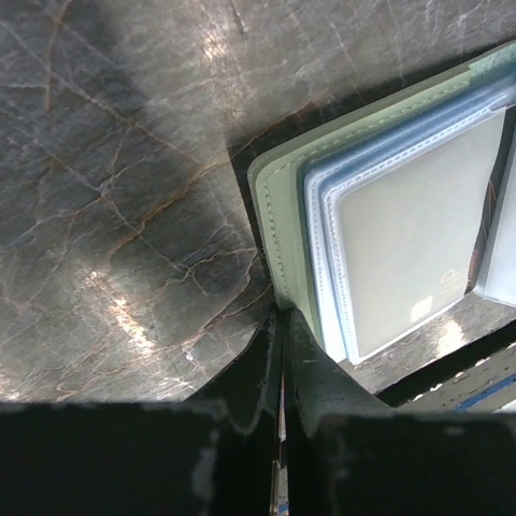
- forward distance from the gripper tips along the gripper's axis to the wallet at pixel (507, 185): 0.023 metres
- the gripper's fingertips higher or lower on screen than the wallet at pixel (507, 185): Lower
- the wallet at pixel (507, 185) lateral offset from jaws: Right: 0.067 metres
